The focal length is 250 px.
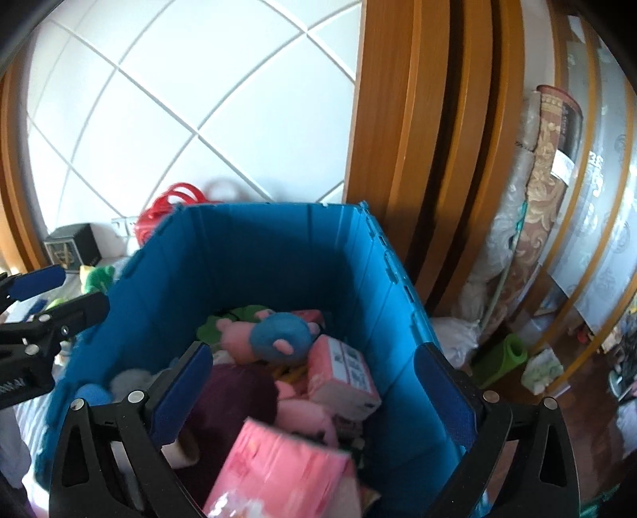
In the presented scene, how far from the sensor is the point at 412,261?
73.3 centimetres

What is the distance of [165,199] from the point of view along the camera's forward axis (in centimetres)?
57.2

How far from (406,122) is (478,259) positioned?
52.4cm

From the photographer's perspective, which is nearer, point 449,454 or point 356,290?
point 449,454

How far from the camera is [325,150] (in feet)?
2.078

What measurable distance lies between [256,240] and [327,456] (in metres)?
0.454

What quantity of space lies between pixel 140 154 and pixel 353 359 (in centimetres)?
81.7

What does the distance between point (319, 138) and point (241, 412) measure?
2.155ft

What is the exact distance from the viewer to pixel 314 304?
63.4cm

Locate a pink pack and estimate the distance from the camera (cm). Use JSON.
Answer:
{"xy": [286, 474], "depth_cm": 12.7}

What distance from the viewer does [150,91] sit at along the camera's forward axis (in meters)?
0.449

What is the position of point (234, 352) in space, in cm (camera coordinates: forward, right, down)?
(40.1, -14.0, 14.1)

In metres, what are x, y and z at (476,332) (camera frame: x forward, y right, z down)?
(0.728, 0.586, 0.220)

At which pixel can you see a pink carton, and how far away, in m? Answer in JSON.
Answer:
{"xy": [344, 376], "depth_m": 0.286}

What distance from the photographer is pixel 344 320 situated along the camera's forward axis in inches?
19.90

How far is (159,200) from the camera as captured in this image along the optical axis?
0.559 metres

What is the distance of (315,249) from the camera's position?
0.544 meters

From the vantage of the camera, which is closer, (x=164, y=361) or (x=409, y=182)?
(x=164, y=361)

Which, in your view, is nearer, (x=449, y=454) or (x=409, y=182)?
(x=449, y=454)
